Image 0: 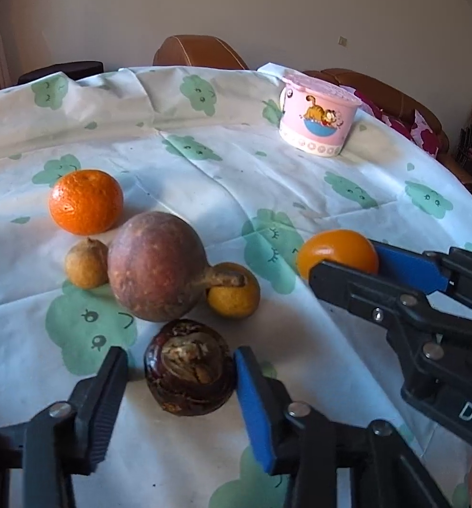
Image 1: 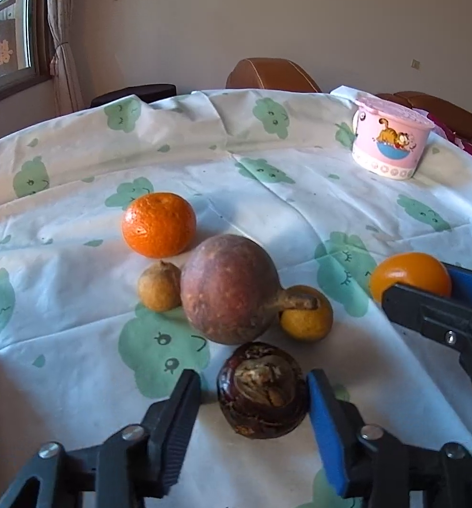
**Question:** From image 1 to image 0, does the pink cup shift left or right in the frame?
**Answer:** left

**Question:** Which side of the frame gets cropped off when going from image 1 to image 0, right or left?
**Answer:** left

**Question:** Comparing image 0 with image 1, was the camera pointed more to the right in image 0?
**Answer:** yes

